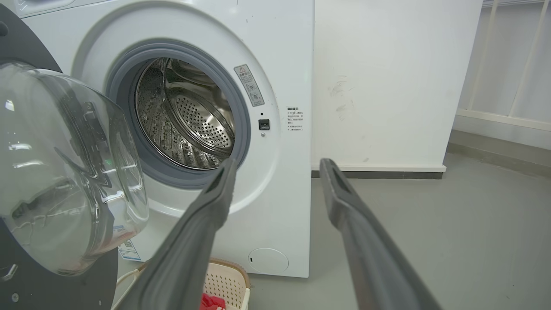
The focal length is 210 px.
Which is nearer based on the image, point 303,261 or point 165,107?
point 303,261

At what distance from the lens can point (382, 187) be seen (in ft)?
3.394

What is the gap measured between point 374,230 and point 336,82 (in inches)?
38.00

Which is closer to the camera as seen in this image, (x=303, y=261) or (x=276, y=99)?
(x=276, y=99)

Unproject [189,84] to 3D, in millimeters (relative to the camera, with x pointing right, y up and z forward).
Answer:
(-320, 259, 804)

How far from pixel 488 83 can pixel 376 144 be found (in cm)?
86.5

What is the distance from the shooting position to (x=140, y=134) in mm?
553

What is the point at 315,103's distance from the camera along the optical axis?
987 millimetres

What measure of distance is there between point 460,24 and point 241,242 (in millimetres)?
1139

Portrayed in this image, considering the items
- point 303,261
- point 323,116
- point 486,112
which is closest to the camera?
point 303,261

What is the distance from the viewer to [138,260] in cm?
68.4

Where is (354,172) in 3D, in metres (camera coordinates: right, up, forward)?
(0.417, -0.099, 1.089)

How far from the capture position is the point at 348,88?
94.2cm

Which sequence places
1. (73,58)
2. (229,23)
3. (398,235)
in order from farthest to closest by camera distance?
1. (398,235)
2. (73,58)
3. (229,23)

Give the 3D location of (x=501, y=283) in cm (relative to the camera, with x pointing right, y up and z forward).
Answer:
(65.9, -37.7, 56.7)

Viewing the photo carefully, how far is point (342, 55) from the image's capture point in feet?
2.931

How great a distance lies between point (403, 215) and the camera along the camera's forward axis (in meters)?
0.847

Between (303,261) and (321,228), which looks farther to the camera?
(321,228)

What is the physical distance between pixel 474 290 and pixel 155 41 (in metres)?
1.005

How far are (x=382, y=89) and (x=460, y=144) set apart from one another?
0.832m

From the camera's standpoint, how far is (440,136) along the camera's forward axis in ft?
3.213

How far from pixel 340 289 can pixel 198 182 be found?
1.642ft

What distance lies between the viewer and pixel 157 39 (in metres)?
0.403
